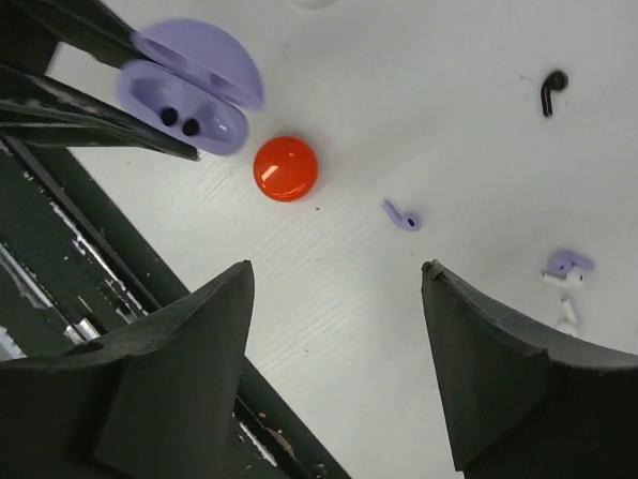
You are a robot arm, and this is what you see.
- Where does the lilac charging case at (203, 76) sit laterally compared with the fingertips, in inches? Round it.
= left 2
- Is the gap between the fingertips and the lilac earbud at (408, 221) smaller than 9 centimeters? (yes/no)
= no
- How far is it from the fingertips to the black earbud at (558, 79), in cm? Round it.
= 24
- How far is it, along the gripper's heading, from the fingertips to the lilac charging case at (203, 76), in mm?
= 48
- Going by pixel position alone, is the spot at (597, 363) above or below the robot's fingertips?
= below
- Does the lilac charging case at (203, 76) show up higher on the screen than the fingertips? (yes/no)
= yes
